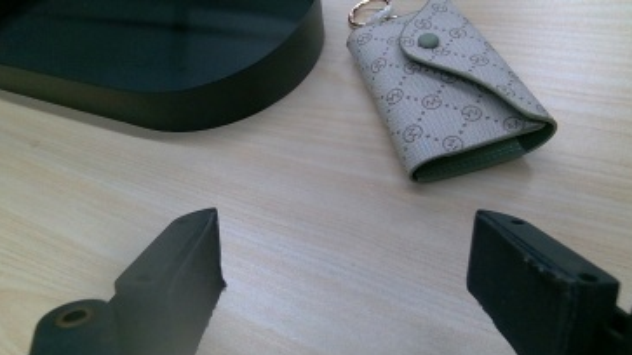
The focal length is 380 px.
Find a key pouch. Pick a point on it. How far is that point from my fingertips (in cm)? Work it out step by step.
Where the fingertips would meet: pixel (340, 237), depth ≈ 11.2 cm
Key pouch: pixel (467, 119), depth ≈ 16.2 cm
Forward = object depth − fingertip depth = 16.2 − 11.2 = 5.0 cm
Right of the fingertips ≈ 5.9 cm
Down from the fingertips ≈ -4.7 cm
Straight-line distance = √(forward² + right² + down²) = √(5.0² + 5.9² + (-4.7)²) = 9.0 cm
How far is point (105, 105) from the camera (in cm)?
21.7
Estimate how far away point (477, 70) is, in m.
0.166
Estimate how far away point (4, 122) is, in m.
0.246
